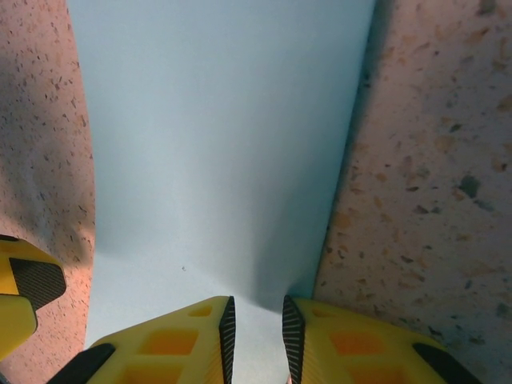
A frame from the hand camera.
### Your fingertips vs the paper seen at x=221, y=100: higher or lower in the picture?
The fingertips are lower in the picture.

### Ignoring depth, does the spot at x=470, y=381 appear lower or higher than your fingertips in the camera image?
The spot at x=470, y=381 is lower in the camera image.

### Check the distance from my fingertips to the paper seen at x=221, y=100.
I estimate 6.2 centimetres.

